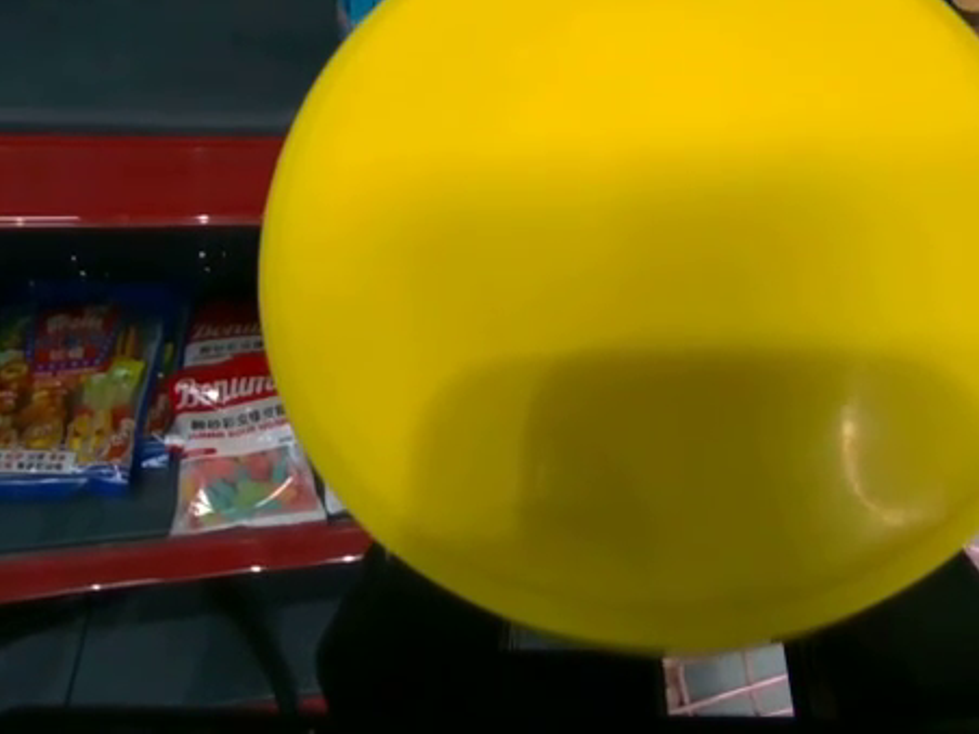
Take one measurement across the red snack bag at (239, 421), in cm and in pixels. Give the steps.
Actual size ~ 16.6 cm
Edges: (233, 358), (249, 526)
Size in the image = sqrt((249 - 233)**2 + (526 - 358)**2) = 169 px
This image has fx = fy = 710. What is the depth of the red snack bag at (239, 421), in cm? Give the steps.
Depth = focal length * actual size / size in the image = 710 * 16.6 / 169 = 69.7 cm
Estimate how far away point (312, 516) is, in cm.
65.2
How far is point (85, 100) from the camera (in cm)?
31.9
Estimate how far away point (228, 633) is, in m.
0.94
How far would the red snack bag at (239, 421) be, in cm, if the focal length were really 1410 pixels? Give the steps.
Depth = focal length * actual size / size in the image = 1410 * 16.6 / 169 = 138.5 cm
